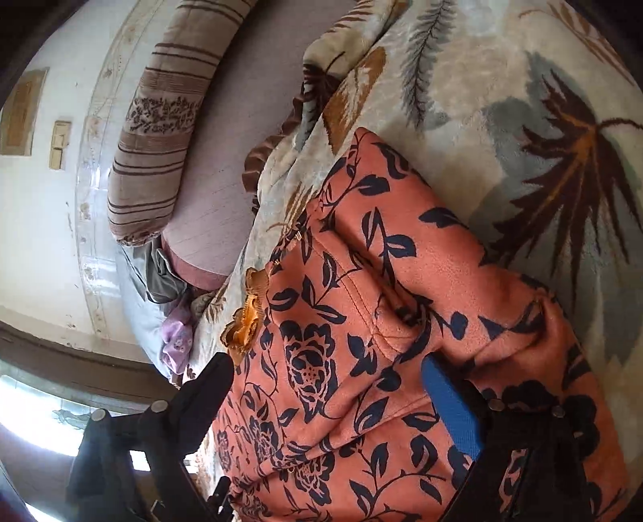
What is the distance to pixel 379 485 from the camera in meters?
0.109

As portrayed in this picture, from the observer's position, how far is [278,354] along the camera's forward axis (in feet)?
0.687

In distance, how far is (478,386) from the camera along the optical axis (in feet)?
0.277

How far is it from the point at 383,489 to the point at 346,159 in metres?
0.230

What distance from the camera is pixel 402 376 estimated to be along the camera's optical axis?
4.61 inches

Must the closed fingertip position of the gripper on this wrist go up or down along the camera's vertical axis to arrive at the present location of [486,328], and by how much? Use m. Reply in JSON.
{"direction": "up", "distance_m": 0.019}

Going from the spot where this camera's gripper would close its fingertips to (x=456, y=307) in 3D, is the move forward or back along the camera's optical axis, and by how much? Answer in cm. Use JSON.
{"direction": "back", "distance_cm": 3.4}

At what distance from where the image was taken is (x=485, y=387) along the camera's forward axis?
81 mm

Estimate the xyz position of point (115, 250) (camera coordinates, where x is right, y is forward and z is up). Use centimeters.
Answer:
(-70.6, 60.1, 11.1)

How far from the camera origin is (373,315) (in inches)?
5.15

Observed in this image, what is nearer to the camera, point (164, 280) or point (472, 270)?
point (472, 270)

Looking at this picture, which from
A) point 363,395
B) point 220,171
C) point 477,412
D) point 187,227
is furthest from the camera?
point 187,227

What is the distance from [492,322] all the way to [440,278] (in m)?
0.033

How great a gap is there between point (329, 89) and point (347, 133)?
10.1cm

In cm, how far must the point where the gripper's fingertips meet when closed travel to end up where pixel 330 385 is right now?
3.8

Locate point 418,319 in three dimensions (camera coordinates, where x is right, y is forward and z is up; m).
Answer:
(0.046, 0.116, -0.018)

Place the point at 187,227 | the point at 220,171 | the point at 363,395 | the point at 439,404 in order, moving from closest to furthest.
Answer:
the point at 439,404 → the point at 363,395 → the point at 220,171 → the point at 187,227

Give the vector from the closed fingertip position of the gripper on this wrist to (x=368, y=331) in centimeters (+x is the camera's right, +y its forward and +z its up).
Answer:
(2.3, 0.5, 1.0)

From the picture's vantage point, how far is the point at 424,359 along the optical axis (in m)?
0.102

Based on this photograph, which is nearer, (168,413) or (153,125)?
(168,413)

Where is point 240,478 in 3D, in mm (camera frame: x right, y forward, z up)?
(-117, 246, -267)

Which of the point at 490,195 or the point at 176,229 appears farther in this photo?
the point at 176,229

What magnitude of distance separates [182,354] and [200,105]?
0.577 metres

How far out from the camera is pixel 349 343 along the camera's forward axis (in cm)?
14.7

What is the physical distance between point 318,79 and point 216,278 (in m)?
0.447

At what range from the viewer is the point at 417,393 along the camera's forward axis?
0.108 m

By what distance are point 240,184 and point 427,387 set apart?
0.412 meters
